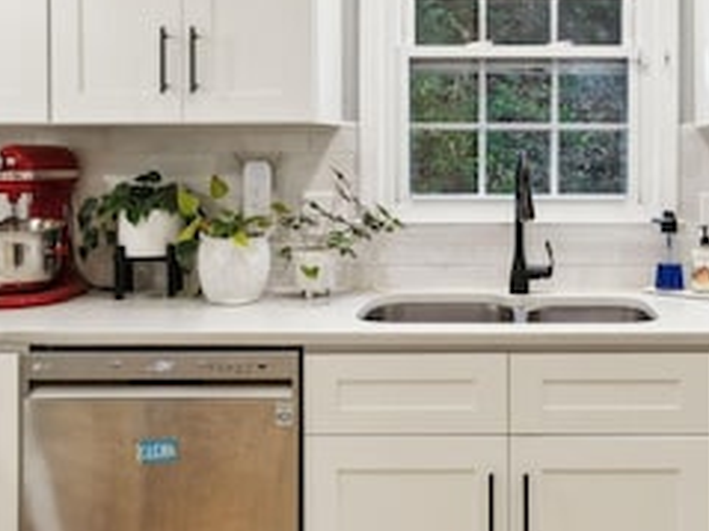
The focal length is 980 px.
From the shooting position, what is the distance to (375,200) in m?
2.94

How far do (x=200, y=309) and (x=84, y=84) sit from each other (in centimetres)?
67

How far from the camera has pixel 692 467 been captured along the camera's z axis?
218 cm

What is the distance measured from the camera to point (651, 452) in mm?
2186

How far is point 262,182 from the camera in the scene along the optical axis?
289 centimetres

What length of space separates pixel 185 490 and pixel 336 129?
3.73 feet

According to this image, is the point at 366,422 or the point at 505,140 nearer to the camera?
the point at 366,422

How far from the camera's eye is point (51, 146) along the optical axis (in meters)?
2.87

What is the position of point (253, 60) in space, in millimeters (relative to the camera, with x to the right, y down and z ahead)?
(-256, -540, 2572)

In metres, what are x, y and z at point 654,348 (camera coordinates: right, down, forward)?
(0.68, 0.19, 2.16)

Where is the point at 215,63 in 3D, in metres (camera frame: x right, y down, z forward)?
(-0.36, -0.53, 2.59)

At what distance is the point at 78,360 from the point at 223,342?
0.33 m

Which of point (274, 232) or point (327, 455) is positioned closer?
point (327, 455)

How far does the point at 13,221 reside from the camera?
272 centimetres

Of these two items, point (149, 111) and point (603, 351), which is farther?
point (149, 111)

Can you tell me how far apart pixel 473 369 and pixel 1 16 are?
154 centimetres

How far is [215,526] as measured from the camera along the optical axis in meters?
2.33

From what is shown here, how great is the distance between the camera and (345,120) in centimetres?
293

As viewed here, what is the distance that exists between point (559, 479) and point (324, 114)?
1.13 meters

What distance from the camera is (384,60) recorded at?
9.65 feet

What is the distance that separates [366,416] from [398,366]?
136 millimetres
